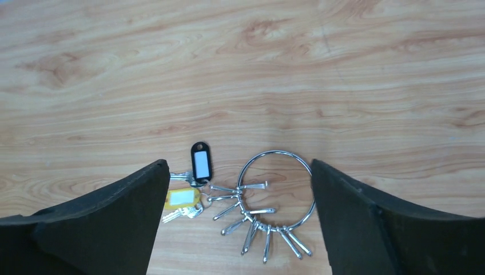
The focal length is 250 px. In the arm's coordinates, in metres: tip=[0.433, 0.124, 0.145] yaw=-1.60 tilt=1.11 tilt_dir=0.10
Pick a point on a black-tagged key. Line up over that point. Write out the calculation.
Black-tagged key: pixel (201, 162)
Going straight down, the gripper lands at: (265, 175)
Error right in the picture ≈ -0.071 m
Error up in the picture ≈ 0.016 m
Picture right, in the arm's axes = (cos(yaw), sin(yaw)) = (cos(-1.60), sin(-1.60)) = (-0.029, -1.000)
Picture up, in the arm's axes = (-sin(yaw), cos(yaw)) = (1.000, -0.029)
Move = error right × picture right + error up × picture up = -0.071 × (-0.029, -1.000) + 0.016 × (1.000, -0.029) = (0.018, 0.071) m
Goal = tip + move = (0.433, 0.124) + (0.018, 0.071) = (0.451, 0.195) m
Distance to move = √(0.018² + 0.071²) = 0.073 m
Lined up before the move (within 0.02 m)? 0.073 ≥ 0.02, so no
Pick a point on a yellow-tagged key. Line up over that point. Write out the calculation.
Yellow-tagged key: pixel (182, 197)
Going straight down, the gripper lands at: (265, 175)
Error right in the picture ≈ -0.095 m
Error up in the picture ≈ -0.024 m
Picture right, in the arm's axes = (cos(yaw), sin(yaw)) = (cos(-1.60), sin(-1.60)) = (-0.029, -1.000)
Picture up, in the arm's axes = (-sin(yaw), cos(yaw)) = (1.000, -0.029)
Move = error right × picture right + error up × picture up = -0.095 × (-0.029, -1.000) + (-0.024) × (1.000, -0.029) = (-0.021, 0.096) m
Goal = tip + move = (0.433, 0.124) + (-0.021, 0.096) = (0.412, 0.220) m
Distance to move = √((-0.021)² + 0.096²) = 0.098 m
Lined up before the move (within 0.02 m)? 0.098 ≥ 0.02, so no
